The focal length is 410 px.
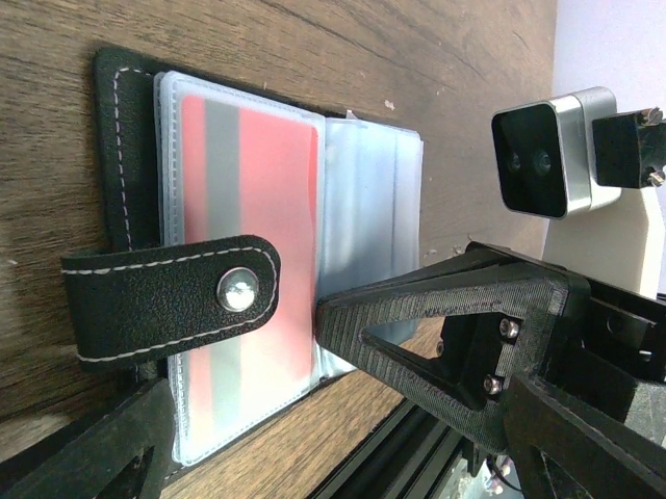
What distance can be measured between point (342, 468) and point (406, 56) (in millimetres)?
198

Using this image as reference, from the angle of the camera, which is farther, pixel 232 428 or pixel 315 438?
pixel 315 438

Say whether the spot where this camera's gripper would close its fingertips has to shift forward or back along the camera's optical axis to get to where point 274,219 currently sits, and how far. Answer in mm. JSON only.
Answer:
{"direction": "forward", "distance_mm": 25}

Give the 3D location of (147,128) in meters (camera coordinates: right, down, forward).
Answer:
(-0.042, -0.028, 0.090)

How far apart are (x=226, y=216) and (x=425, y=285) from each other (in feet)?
0.235

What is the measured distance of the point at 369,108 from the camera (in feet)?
0.573

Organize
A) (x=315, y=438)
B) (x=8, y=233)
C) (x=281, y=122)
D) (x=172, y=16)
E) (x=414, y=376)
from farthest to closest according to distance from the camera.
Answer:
(x=315, y=438), (x=414, y=376), (x=281, y=122), (x=172, y=16), (x=8, y=233)

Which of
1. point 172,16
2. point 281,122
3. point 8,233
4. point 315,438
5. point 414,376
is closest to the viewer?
point 8,233

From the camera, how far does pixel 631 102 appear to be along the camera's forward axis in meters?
0.542

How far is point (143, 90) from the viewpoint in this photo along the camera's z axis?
0.089 metres

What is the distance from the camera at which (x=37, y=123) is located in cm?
7.7

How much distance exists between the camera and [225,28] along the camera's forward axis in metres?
0.110

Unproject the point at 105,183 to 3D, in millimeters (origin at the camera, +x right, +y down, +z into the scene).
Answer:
(-49, -15, 85)

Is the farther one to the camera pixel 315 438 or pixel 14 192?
pixel 315 438

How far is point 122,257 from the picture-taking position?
0.070 meters

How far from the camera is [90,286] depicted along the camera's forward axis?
6.8cm

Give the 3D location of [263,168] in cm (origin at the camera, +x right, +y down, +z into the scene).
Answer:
(-2.1, -2.4, 11.4)

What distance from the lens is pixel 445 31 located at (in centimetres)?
23.7

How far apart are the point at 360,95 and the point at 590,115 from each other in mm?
84

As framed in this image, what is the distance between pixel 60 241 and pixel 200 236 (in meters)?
0.028

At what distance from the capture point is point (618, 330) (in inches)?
4.97

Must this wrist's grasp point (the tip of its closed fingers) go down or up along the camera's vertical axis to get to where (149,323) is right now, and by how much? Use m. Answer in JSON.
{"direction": "up", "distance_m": 0.022}

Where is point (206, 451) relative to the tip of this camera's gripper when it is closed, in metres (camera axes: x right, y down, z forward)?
(-0.035, 0.018, 0.011)

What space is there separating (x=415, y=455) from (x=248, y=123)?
0.731ft

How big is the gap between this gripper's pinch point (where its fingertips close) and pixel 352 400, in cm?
9.4

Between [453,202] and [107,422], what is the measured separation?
0.240 metres

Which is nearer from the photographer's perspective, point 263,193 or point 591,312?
point 263,193
